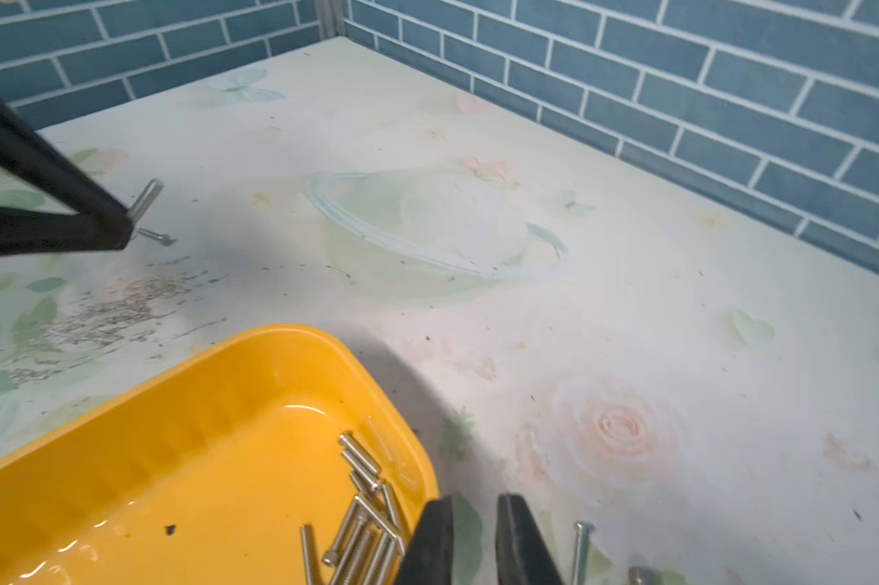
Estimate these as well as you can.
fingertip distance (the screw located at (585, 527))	201mm
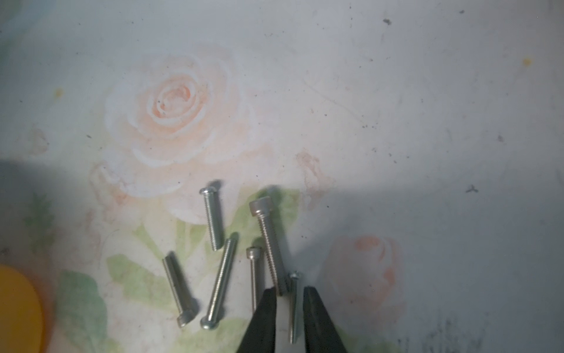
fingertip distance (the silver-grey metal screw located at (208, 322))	45mm
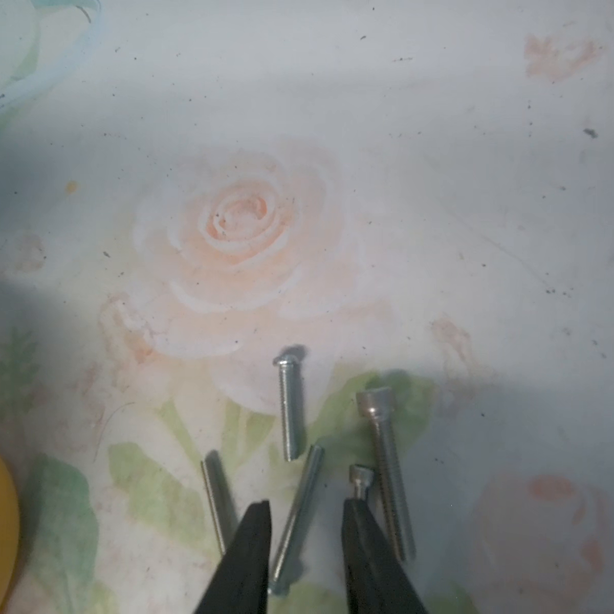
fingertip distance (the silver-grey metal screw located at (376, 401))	42mm
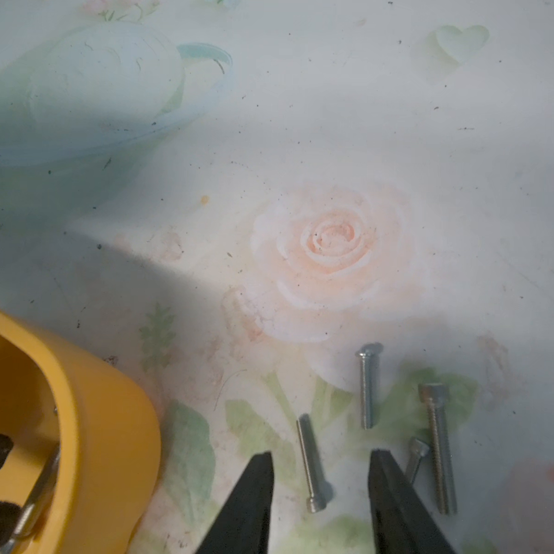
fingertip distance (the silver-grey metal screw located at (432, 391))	72mm
